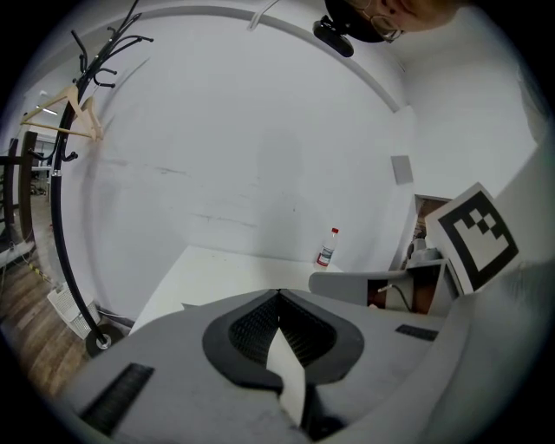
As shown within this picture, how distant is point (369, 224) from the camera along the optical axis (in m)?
0.817

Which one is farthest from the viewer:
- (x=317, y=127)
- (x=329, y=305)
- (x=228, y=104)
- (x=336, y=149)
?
(x=336, y=149)

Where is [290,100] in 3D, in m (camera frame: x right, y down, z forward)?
(0.058, -0.591, 0.503)

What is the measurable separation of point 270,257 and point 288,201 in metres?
0.290

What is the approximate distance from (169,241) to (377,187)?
4.151 ft

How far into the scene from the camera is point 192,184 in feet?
1.558

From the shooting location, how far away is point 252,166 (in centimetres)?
53.1

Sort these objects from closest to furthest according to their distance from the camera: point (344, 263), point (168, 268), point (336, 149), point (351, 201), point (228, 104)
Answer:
point (228, 104) < point (168, 268) < point (336, 149) < point (351, 201) < point (344, 263)

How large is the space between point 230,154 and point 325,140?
48.1 cm

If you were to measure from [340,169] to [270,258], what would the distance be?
0.606 meters

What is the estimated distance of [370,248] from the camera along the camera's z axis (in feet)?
2.876

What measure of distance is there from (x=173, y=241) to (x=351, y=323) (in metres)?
0.668

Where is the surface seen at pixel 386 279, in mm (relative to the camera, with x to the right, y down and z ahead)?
(80, 44, 76)

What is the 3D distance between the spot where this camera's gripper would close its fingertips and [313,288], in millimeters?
45

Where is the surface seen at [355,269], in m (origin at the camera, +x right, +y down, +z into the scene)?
(0.583, 0.364, 0.866)

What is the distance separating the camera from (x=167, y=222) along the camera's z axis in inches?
18.41

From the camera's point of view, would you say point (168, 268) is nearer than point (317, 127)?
Yes

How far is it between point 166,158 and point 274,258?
2.205 feet

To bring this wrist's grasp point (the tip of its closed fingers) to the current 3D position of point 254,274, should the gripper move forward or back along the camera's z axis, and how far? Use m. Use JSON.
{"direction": "forward", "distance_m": 0.356}

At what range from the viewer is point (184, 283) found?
0.993 ft

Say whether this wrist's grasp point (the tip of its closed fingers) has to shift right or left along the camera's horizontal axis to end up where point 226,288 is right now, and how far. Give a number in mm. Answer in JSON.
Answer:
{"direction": "left", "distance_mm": 161}

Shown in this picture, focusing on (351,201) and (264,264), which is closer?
(264,264)

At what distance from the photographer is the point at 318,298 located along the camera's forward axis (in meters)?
0.085

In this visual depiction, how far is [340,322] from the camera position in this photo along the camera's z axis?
0.180ft

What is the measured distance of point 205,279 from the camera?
0.352 meters

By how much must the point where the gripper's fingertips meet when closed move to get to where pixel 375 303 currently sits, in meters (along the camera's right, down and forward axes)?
(0.067, 0.011, -0.032)
